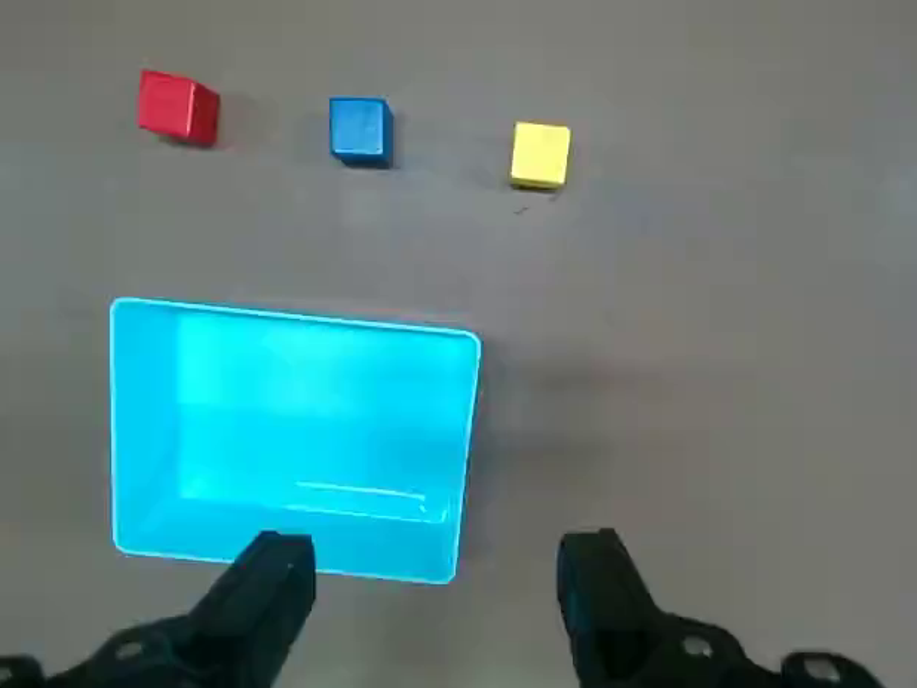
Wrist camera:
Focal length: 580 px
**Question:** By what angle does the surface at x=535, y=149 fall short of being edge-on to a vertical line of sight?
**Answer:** about 89 degrees

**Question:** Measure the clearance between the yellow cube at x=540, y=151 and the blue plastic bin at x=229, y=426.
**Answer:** about 147 mm

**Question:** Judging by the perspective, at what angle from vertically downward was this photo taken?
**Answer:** about 9 degrees

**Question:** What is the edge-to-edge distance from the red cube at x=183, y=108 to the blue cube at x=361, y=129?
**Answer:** about 114 mm

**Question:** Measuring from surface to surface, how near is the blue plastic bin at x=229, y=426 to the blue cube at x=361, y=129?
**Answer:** about 148 mm

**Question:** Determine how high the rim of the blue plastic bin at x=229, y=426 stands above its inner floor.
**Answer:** about 93 mm

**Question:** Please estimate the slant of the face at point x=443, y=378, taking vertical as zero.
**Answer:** about 89 degrees

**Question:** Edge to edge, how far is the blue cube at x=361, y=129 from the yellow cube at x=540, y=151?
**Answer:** about 110 mm

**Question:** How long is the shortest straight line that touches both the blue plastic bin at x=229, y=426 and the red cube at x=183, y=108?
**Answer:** about 145 mm

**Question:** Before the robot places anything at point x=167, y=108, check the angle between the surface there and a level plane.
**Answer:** about 1 degree

